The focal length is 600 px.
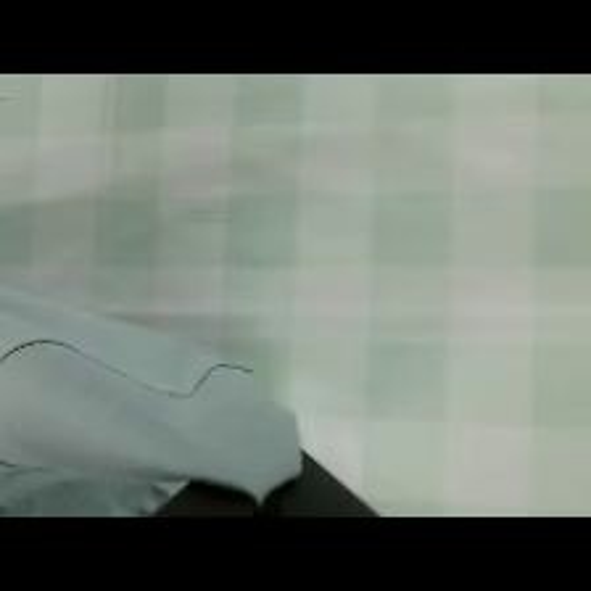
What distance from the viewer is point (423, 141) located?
30.7 centimetres

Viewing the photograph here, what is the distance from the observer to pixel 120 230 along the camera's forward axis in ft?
1.121

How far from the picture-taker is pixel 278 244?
321 millimetres

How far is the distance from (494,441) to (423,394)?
4.0cm

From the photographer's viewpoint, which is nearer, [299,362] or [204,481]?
[204,481]

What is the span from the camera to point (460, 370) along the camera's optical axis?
0.299 m

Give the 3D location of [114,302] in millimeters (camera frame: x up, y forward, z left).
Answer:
(15, 340, 80)

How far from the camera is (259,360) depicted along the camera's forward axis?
12.64 inches

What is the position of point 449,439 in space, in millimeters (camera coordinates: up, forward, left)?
(-55, 298, -95)

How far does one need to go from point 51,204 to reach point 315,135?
0.514 feet

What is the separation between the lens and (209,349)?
326 mm

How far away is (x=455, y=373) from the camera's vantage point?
0.299 meters

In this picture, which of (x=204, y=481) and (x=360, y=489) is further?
(x=360, y=489)

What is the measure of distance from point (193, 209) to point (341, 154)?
0.277 feet

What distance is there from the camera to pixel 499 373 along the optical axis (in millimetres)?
294

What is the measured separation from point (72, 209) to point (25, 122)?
6.2cm

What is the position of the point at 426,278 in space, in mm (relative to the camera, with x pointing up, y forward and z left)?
(25, 304, -85)

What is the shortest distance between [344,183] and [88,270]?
15.1 centimetres

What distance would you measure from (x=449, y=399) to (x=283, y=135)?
6.38 inches

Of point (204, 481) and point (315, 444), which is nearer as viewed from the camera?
point (204, 481)

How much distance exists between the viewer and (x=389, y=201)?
12.17 inches
